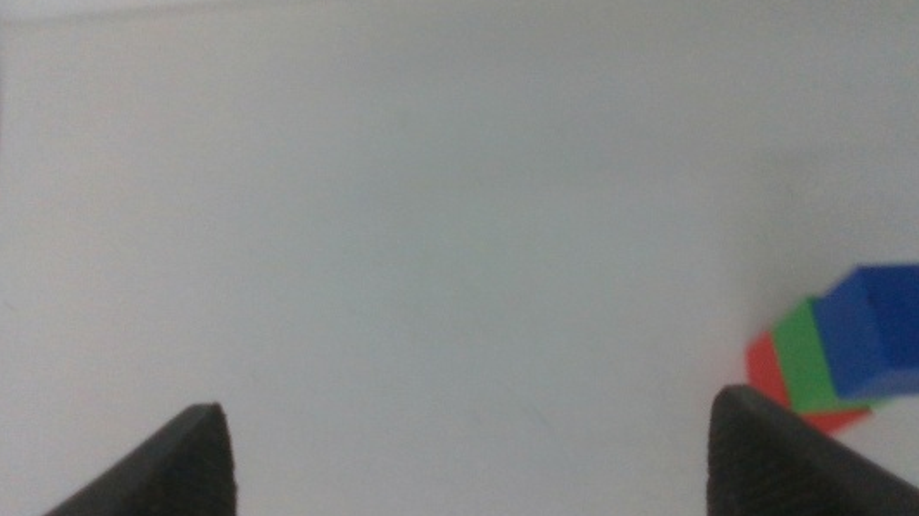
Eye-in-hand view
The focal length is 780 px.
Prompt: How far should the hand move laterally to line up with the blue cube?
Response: right by 199 millimetres

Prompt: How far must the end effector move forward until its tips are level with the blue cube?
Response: 211 millimetres

